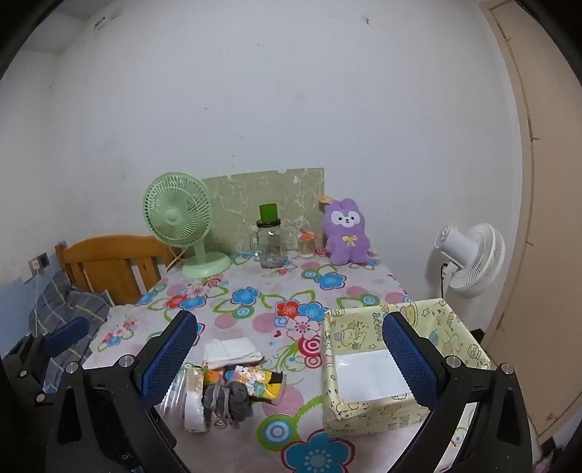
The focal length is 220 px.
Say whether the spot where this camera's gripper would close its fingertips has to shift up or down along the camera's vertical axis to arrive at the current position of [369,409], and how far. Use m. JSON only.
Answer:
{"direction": "down", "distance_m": 0.110}

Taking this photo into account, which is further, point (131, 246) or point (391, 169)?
point (131, 246)

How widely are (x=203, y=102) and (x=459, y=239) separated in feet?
3.249

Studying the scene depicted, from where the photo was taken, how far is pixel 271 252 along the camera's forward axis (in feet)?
2.142

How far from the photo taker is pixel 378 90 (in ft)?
1.926

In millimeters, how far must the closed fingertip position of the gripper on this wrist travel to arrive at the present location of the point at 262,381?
212

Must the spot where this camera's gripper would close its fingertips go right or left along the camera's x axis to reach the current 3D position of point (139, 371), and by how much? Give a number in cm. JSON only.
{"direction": "left", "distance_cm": 5.7}

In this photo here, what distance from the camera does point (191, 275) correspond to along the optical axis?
0.650 meters

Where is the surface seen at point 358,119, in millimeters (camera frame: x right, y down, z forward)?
(230, -434, 634)

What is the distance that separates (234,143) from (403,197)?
62.4 centimetres

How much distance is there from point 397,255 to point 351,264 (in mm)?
279

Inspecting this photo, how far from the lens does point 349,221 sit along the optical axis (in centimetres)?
66.0

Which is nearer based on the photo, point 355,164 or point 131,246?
point 355,164

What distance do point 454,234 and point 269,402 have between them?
0.720m

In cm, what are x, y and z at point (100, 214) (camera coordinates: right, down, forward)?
(-86.8, -16.0, 75.4)

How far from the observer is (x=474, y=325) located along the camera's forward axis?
950mm

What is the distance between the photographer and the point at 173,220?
528mm

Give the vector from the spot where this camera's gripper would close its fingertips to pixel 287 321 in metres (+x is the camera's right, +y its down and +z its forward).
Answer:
(-0.004, 0.108, 0.304)

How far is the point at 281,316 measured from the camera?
0.450 metres

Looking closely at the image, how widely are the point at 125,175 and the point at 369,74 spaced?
1.007 metres

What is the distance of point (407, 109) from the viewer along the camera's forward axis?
603 mm

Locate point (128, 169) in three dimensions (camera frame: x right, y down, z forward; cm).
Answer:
(-65.1, -32.3, 69.2)

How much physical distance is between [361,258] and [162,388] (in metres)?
0.634

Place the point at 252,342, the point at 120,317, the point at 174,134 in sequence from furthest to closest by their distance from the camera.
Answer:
1. the point at 174,134
2. the point at 120,317
3. the point at 252,342

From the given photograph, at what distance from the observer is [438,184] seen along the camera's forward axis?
69.5 cm

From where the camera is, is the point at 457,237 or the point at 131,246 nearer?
the point at 457,237

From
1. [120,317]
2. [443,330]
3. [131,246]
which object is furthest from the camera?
[131,246]
